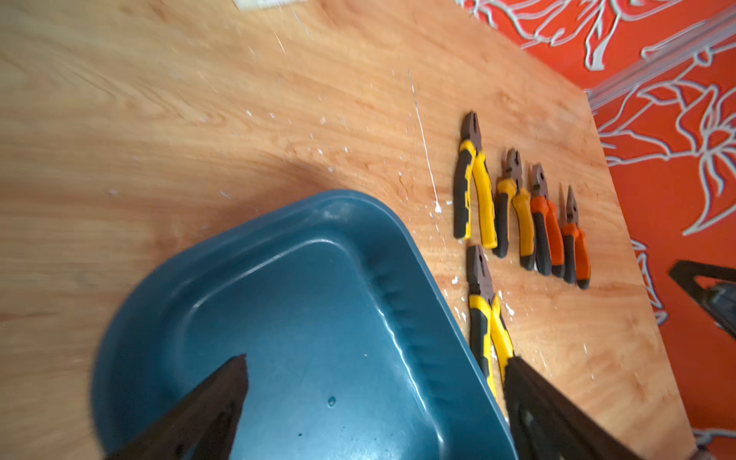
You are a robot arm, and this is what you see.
**Question:** Lateral offset, tool tip to the yellow pliers at (489, 332)?
**Answer:** right by 12.1 cm

**Question:** What side-to-side motion aligns the claw with the tray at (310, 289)?
**Answer:** left by 4.6 cm

**Question:** Looking at the image, is the long-nosed orange-and-black-handled steel pliers at (573, 237) situated on the gripper's left or right?
**Answer:** right

**Question:** Depth reading at the tray?
**Answer:** 19.8 cm

**Question:** Advance the TCP 20 cm along its approach direction: would it remain short of the long-nosed orange-and-black-handled steel pliers at (573, 237)? (Y/N)
**Answer:** Y

